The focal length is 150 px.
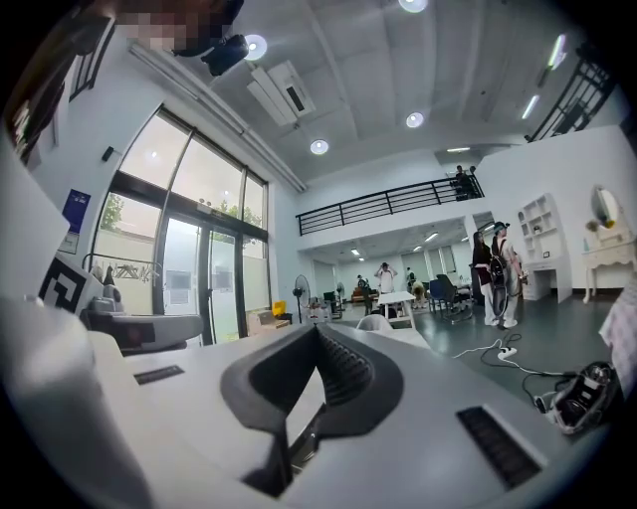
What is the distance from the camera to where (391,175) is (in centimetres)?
397.6

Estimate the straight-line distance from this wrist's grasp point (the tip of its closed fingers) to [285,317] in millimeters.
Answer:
3365

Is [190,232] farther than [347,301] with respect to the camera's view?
No

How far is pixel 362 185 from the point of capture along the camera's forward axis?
4303 mm

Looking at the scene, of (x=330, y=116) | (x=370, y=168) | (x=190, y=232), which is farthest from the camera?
(x=370, y=168)

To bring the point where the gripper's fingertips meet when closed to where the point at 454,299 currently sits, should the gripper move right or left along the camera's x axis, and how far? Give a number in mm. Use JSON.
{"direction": "right", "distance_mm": 2509}

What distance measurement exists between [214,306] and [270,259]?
1.77m

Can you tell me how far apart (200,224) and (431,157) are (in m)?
6.16

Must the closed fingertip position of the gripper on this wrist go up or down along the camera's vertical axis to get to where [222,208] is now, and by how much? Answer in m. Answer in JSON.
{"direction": "up", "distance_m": 0.973}

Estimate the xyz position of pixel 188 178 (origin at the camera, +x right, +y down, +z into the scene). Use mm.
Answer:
(-2428, -1360, 2079)

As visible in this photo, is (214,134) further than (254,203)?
No

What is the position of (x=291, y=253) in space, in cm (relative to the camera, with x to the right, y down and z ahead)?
(-84.8, 3.3, 434.1)

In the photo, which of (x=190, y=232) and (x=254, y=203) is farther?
(x=254, y=203)

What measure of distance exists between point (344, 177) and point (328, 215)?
139.1 cm

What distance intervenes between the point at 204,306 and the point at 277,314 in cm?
150.2

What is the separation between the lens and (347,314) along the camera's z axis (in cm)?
530.3

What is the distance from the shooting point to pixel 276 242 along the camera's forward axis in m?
3.76

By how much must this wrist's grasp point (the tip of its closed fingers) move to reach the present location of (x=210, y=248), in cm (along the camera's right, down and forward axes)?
(-196.0, -12.2, 224.2)

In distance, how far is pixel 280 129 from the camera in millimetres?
3681

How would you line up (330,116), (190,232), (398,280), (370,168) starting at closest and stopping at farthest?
1. (190,232)
2. (330,116)
3. (370,168)
4. (398,280)

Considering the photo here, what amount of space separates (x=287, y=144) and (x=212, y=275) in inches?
176.17

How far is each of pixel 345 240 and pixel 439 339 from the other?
124.26 inches

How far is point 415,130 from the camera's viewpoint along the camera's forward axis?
3.61 meters

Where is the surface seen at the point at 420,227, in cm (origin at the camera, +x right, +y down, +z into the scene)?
(278.2, -68.7, 368.7)

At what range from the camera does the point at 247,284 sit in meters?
3.00

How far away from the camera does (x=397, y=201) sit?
382.0 centimetres

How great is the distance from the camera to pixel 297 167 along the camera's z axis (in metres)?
5.30
